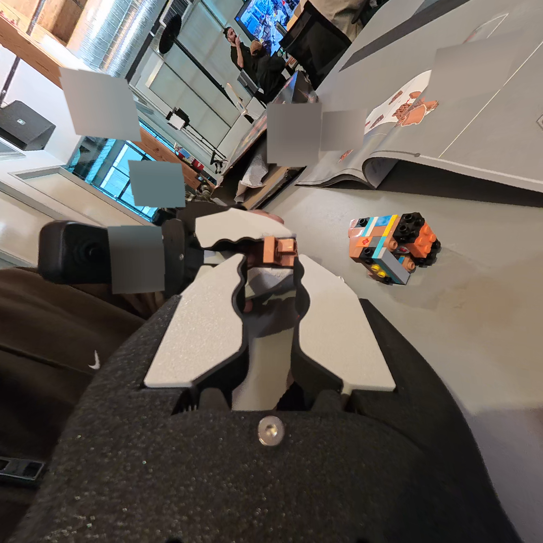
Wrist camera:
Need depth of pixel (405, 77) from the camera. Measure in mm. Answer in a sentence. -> From the viewpoint of this photo, pixel (405, 77) is 292 millimetres away.
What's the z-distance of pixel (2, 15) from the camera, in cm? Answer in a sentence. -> From the viewpoint of this photo, pixel (2, 15) is 187.8 centimetres away.
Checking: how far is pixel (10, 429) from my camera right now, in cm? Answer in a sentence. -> From the viewpoint of this photo, pixel (10, 429) is 16.9 centimetres away.
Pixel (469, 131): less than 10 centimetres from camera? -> No.
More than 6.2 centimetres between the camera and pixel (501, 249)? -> Yes.
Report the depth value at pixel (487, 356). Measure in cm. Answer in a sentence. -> Pixel (487, 356) has a depth from the camera of 10.3 centimetres.
